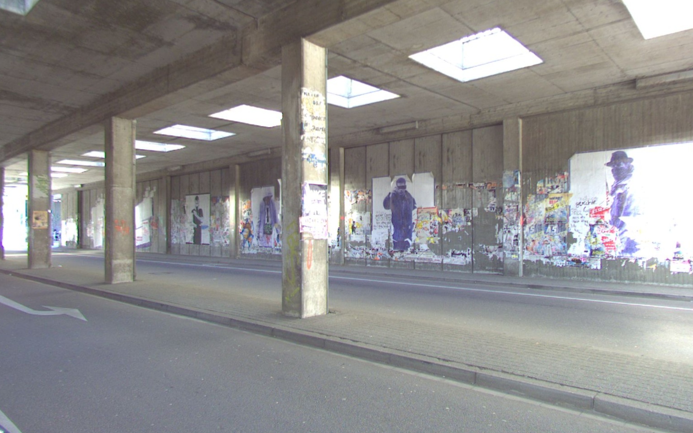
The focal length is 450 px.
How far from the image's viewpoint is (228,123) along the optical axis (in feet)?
49.6

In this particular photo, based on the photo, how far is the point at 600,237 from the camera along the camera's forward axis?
11386 millimetres

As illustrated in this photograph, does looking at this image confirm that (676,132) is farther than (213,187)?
No

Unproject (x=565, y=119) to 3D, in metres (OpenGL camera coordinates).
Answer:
(5.95, 2.55, -12.03)

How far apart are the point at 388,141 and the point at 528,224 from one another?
582 centimetres

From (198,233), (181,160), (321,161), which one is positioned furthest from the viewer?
(198,233)

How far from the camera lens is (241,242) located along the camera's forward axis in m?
22.2

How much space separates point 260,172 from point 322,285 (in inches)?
593

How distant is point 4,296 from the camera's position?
10.6 m

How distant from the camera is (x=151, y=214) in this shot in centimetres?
2900

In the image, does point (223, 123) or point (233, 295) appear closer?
point (233, 295)

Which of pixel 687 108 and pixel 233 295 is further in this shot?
pixel 687 108

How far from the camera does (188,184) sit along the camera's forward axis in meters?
25.9

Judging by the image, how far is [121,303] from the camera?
924 centimetres

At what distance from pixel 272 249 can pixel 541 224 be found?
12081 millimetres

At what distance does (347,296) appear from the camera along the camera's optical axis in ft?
32.3

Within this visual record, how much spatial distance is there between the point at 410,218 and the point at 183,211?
51.7 ft

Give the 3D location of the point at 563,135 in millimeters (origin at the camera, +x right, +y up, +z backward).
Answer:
(5893, 2143, -12057)

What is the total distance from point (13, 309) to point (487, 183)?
39.1 ft

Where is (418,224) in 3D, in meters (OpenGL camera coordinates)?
(2.45, -0.27, -15.27)

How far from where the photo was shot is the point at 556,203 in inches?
478

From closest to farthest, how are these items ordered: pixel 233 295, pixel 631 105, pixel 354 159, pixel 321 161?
1. pixel 321 161
2. pixel 233 295
3. pixel 631 105
4. pixel 354 159

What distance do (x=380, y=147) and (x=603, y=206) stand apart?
7708mm
